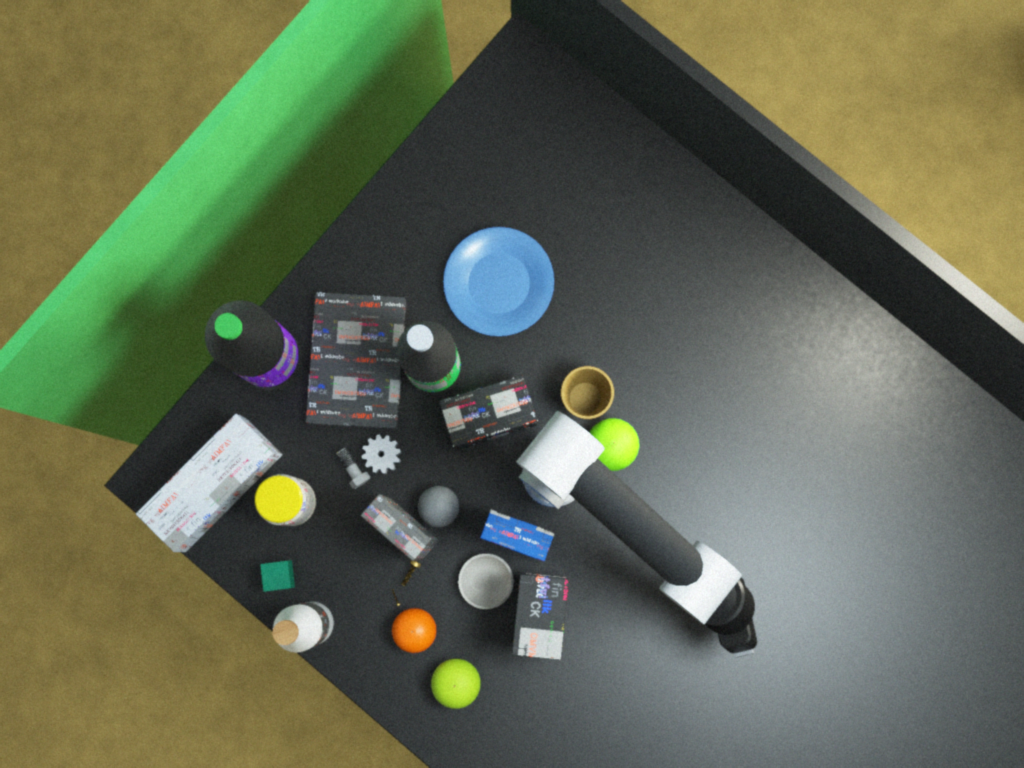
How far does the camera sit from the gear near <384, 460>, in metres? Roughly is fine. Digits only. 2.0
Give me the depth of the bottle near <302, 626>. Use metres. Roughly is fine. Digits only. 1.8
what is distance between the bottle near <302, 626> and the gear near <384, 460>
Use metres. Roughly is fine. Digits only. 0.3
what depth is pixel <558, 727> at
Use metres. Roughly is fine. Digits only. 2.0
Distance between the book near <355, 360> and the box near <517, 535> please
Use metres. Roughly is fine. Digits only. 0.4
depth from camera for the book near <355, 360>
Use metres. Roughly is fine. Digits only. 2.1
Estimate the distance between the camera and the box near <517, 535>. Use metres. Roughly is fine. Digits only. 1.9
